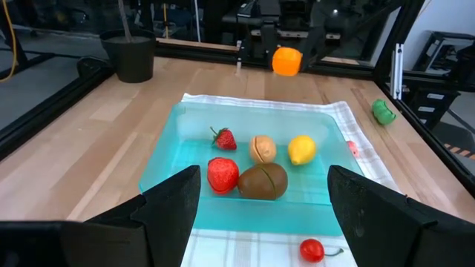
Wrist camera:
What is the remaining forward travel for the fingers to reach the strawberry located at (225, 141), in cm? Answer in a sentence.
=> Along the gripper's pointing direction, the strawberry located at (225, 141) lies ahead of the fingertips by 26.4 cm.
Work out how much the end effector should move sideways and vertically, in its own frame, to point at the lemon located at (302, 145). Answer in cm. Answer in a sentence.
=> Move the gripper 8.4 cm to the right and 8.3 cm down.
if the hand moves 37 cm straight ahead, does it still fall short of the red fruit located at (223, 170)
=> no
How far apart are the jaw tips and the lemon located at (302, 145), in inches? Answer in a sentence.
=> The straight-line distance between the gripper tips and the lemon located at (302, 145) is 10.6 in.
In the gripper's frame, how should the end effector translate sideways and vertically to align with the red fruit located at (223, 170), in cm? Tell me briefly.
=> You'd move 3.1 cm to the left and 9.0 cm down.
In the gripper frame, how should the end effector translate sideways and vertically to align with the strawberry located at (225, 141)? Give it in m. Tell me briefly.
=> You'd move 0.034 m to the left and 0.084 m down.
